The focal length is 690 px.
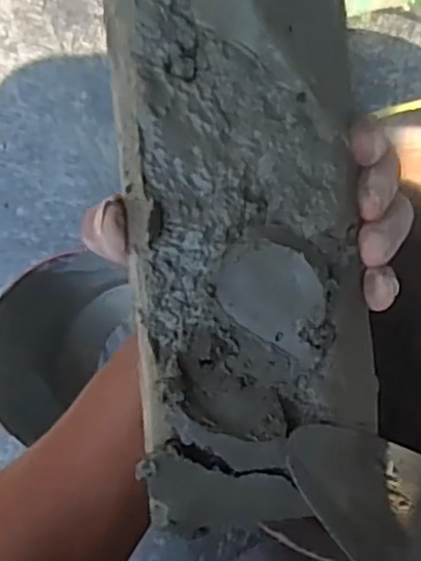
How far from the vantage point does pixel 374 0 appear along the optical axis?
62.6cm

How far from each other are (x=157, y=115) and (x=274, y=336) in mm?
82

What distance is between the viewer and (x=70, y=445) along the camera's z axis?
35.9 cm

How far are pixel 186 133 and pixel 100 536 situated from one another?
8.94 inches

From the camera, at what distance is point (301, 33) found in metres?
0.227

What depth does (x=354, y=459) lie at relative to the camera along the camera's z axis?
0.749 ft

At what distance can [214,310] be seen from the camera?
23.1cm

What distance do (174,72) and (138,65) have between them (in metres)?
0.012

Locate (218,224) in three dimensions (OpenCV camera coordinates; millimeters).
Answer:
(4, -18, 234)

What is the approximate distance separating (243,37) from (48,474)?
23.8 cm

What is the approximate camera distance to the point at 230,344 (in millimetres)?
231

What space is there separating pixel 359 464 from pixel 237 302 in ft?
0.229

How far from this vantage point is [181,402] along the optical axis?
0.219 metres

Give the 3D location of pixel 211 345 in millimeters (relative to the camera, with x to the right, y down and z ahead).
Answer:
(1, 22, 230)

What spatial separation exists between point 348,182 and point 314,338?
0.057m

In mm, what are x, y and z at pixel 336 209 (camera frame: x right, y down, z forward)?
(44, -24, 234)

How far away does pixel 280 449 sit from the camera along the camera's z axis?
222mm

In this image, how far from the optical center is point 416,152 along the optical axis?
17.74 inches
